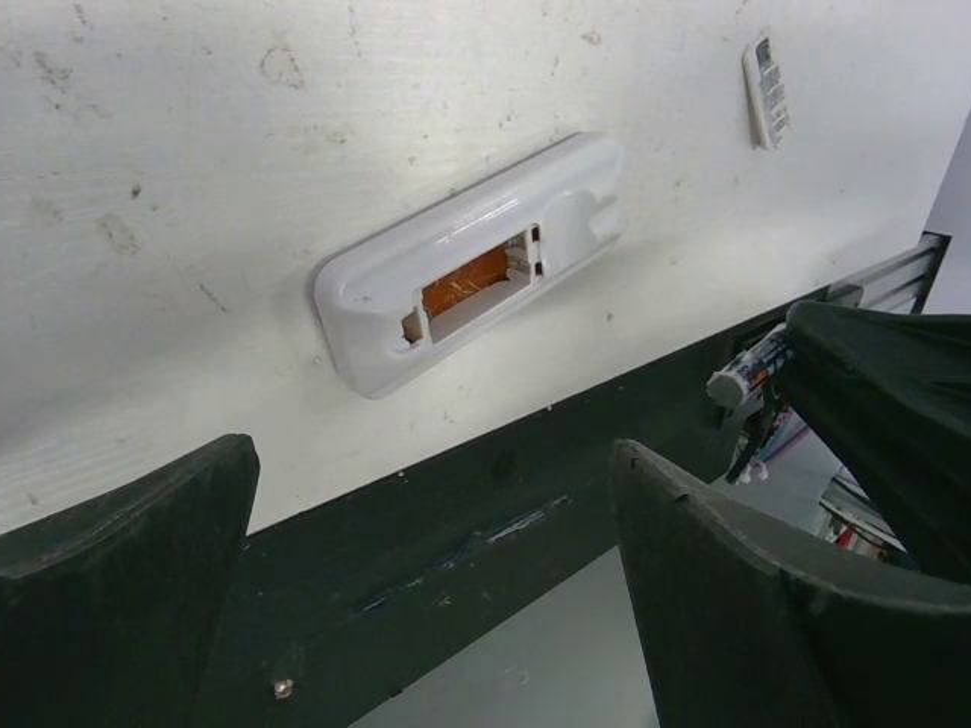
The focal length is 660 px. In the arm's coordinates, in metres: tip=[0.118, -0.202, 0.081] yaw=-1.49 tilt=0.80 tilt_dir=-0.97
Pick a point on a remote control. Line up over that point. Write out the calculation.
Remote control: pixel (466, 266)
Where the gripper would land: (273, 334)
Gap right in the image ≈ 0.062 m
Gap up in the image ≈ 0.011 m
Image right, in the arm's axes = (cos(yaw), sin(yaw)) = (cos(-1.49), sin(-1.49)) = (0.081, -0.997)
Image up, in the arm's axes = (-sin(yaw), cos(yaw)) = (0.997, 0.081)
Move = gap right × image right + gap up × image up = 0.062 × (0.081, -0.997) + 0.011 × (0.997, 0.081) = (0.016, -0.061) m
New position = tip + move = (0.118, -0.202) + (0.016, -0.061) = (0.134, -0.263) m
Distance to move = √(0.016² + (-0.061)²) = 0.063 m
Lined up to begin with (within 0.02 m)? 0.063 ≥ 0.02, so no
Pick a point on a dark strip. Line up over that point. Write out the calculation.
Dark strip: pixel (451, 524)
Where the gripper would land: (273, 334)
Gap right in the image ≈ 0.070 m
Gap up in the image ≈ -0.119 m
Image right, in the arm's axes = (cos(yaw), sin(yaw)) = (cos(-1.49), sin(-1.49)) = (0.081, -0.997)
Image up, in the arm's axes = (-sin(yaw), cos(yaw)) = (0.997, 0.081)
Move = gap right × image right + gap up × image up = 0.070 × (0.081, -0.997) + (-0.119) × (0.997, 0.081) = (-0.113, -0.079) m
New position = tip + move = (0.118, -0.202) + (-0.113, -0.079) = (0.005, -0.281) m
Distance to move = √((-0.113)² + (-0.079)²) = 0.138 m
Lined up to begin with (within 0.02 m)? 0.138 ≥ 0.02, so no
